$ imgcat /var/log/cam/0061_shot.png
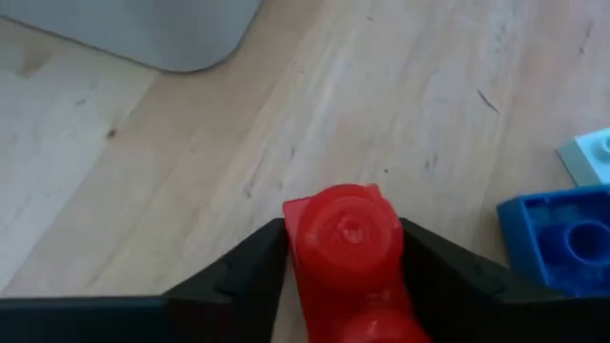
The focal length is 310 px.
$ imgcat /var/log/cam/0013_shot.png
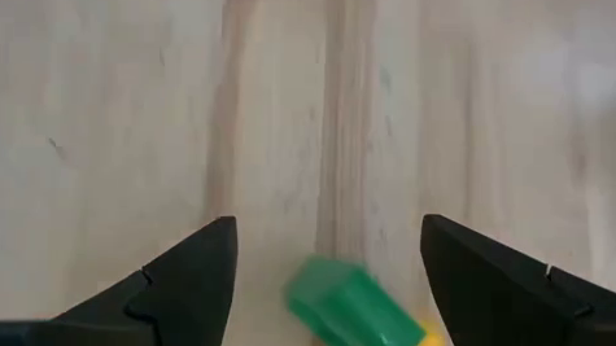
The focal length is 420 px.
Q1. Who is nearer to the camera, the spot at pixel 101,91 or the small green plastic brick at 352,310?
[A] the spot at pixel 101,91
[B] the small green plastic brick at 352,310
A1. B

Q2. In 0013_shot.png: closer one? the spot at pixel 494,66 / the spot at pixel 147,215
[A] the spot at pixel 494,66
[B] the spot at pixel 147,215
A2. B

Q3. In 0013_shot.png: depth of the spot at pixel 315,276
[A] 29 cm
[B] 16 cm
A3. B

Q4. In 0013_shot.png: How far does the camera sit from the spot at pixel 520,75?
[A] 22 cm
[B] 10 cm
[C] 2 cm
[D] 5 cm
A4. A

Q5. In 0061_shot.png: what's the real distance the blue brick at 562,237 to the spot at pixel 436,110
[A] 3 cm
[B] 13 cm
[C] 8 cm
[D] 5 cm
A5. D

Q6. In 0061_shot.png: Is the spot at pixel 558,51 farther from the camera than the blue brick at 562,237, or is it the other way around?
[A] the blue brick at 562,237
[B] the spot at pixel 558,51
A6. B

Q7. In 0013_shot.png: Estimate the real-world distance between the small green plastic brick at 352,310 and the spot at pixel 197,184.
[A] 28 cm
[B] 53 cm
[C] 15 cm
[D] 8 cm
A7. D

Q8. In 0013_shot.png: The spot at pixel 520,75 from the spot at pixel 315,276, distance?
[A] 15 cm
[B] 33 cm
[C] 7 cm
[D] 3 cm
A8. A

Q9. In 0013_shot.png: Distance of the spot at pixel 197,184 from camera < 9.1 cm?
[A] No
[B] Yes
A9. A

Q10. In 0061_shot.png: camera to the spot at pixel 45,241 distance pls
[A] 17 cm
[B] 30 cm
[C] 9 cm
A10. C

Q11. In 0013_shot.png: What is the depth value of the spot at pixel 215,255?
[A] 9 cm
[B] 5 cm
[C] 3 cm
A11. A

